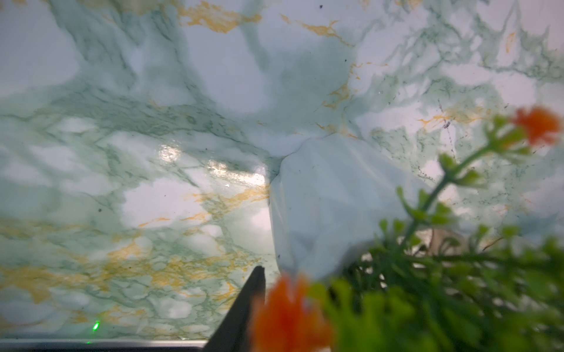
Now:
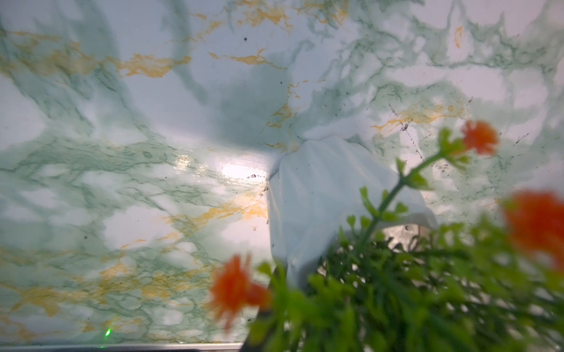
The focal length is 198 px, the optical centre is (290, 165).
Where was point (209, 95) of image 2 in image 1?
[271, 61]
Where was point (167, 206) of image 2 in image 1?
[201, 181]
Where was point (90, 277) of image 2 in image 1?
[95, 259]
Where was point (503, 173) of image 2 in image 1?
[516, 181]
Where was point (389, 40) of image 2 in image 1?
[452, 34]
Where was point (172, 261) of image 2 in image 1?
[192, 245]
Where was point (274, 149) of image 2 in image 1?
[324, 131]
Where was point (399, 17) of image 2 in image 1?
[465, 12]
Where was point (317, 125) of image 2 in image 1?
[370, 111]
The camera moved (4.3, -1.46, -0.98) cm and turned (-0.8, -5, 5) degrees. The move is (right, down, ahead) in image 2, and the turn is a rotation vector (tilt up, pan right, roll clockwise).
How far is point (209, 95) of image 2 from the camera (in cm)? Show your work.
Same point in image 1: (271, 61)
Lens distortion: small, but non-square pixels can throw off triangulation
Depth ≈ 11.8 cm
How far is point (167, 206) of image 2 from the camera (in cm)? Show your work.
Same point in image 1: (201, 181)
Lens distortion: small
Without the rotation = (201, 181) rotated by (0.8, 5, -5) degrees = (223, 184)
Shift in x = 223 - 167 = 56 px
Pixels from centre = 223 - 290 = -67 px
Depth = (focal length · move right - pixels from centre · move ahead) / shift = (198 · 4.3 - (-67) · (-0.98)) / 56 = (851.4 - 65.66) / 56 = 785.74 / 56 = 14.0 cm
